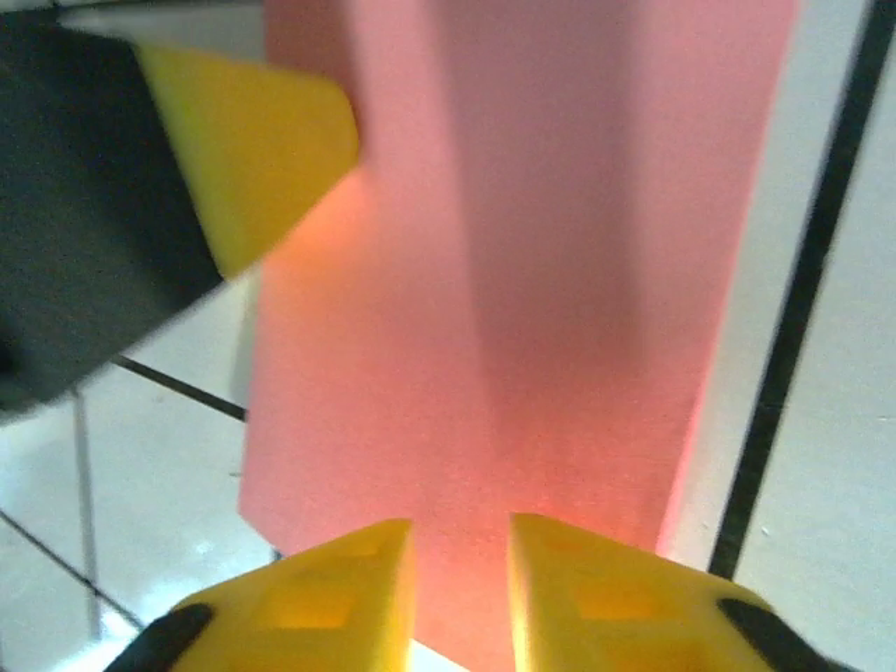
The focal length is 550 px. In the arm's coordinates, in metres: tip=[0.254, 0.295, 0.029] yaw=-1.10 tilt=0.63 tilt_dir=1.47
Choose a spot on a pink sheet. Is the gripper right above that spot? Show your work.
Pink sheet: pixel (490, 318)
Spot straight below the gripper: (505, 506)
Gap right in the image ≈ -0.002 m
Gap up in the image ≈ 0.037 m
Image right, in the arm's axes = (cos(yaw), sin(yaw)) = (cos(-1.10), sin(-1.10)) = (0.454, -0.891)
Image up, in the arm's axes = (-sin(yaw), cos(yaw)) = (0.891, 0.454)
Move = gap right × image right + gap up × image up = -0.002 × (0.454, -0.891) + 0.037 × (0.891, 0.454) = (0.032, 0.019) m
Goal = tip + move = (0.254, 0.295) + (0.032, 0.019) = (0.286, 0.314) m
Distance to move = √(0.032² + 0.019²) = 0.037 m
Lined up (within 0.02 m)? 0.037 ≥ 0.02, so no
